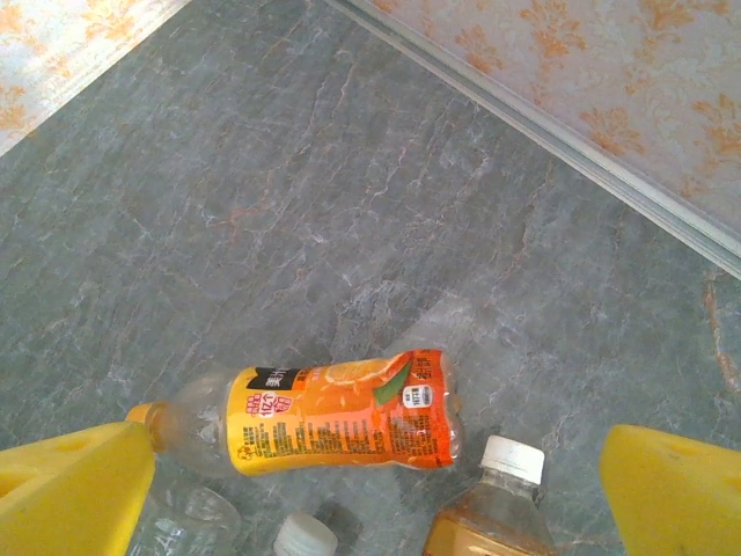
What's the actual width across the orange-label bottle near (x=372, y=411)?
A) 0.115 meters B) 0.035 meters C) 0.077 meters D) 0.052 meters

D)

